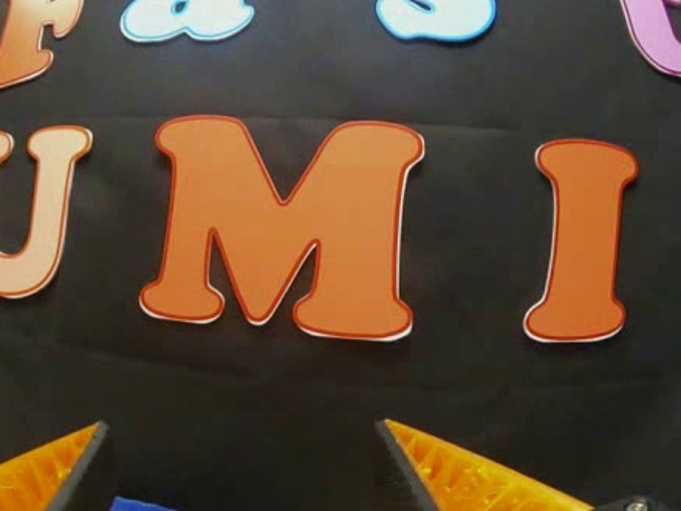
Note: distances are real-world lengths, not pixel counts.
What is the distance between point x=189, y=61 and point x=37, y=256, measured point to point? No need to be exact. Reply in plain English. roughly 43 centimetres
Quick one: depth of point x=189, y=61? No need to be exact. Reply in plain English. Looks like 71 centimetres.
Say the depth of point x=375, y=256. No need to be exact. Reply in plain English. Roughly 64 centimetres from the viewpoint.
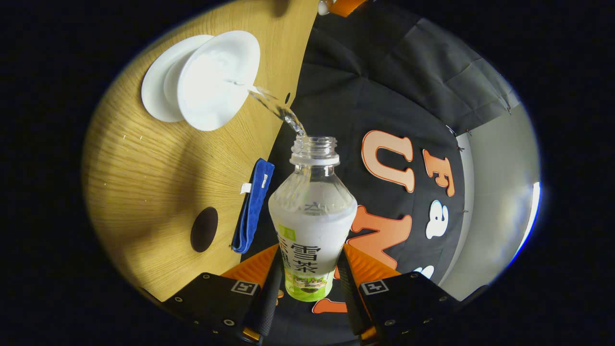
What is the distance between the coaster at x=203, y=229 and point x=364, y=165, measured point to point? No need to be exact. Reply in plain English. roughly 62 centimetres
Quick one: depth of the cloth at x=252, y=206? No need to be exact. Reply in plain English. Looks like 44 centimetres.
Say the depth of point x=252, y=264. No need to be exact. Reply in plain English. Roughly 9 centimetres from the viewpoint.
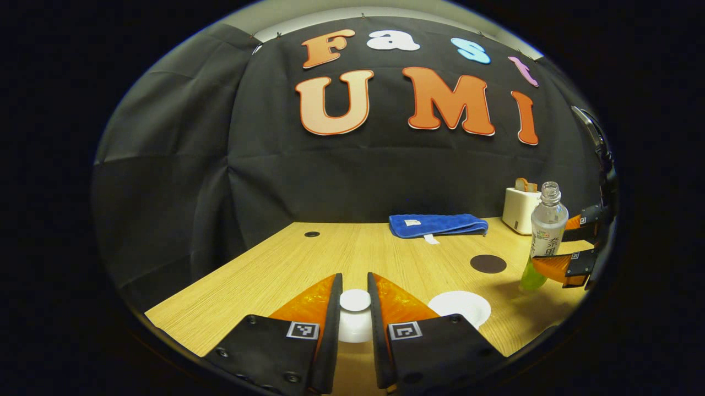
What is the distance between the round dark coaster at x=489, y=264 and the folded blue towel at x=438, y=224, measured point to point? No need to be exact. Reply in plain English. roughly 28 centimetres
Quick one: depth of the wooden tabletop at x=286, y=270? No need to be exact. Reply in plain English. Looks like 37 centimetres.
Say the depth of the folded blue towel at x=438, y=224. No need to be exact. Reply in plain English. Roughly 57 centimetres from the viewpoint.
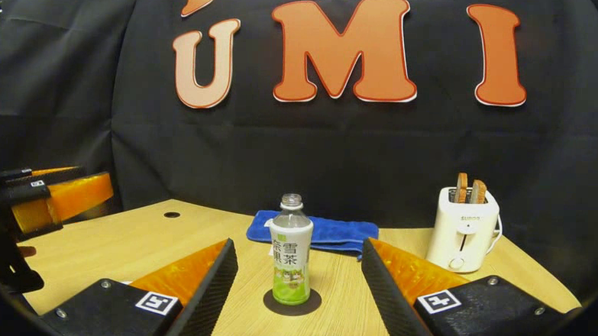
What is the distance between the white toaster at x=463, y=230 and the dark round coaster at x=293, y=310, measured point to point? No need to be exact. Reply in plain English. roughly 31 centimetres
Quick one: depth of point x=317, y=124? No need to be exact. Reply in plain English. Looks like 60 centimetres.
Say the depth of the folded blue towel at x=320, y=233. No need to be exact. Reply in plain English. Roughly 55 centimetres from the viewpoint.
